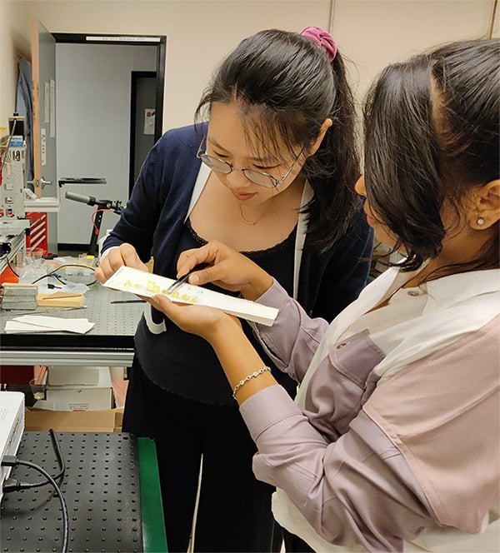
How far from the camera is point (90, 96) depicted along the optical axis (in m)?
4.89

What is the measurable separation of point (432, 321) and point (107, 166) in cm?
495

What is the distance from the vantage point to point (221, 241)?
1.04 meters

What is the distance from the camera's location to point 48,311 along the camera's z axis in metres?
1.70

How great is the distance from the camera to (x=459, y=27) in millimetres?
3514

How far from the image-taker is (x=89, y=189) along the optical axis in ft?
16.8

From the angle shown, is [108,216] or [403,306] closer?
[403,306]

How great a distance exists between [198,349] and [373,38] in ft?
10.5

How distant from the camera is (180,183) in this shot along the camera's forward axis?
1.04m

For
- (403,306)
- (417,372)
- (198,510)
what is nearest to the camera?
(417,372)

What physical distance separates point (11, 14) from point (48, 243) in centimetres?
154

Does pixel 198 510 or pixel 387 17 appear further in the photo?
pixel 387 17

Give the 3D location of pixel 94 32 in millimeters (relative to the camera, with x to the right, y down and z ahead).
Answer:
(-1085, -1707, 3477)

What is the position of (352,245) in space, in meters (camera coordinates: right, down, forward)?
(0.22, -0.07, 1.04)

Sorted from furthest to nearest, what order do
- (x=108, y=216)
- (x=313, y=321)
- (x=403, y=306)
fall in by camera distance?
(x=108, y=216)
(x=313, y=321)
(x=403, y=306)

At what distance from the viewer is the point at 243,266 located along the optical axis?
38.2 inches

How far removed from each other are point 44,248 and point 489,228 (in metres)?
3.37

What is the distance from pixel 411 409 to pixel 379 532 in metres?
0.16

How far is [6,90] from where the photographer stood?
3.18m

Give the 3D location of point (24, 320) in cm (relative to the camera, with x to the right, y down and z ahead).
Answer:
(-71, 14, 157)

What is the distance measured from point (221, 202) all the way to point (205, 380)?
0.38m

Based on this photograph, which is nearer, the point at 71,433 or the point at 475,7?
the point at 71,433

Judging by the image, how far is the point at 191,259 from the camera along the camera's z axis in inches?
38.4
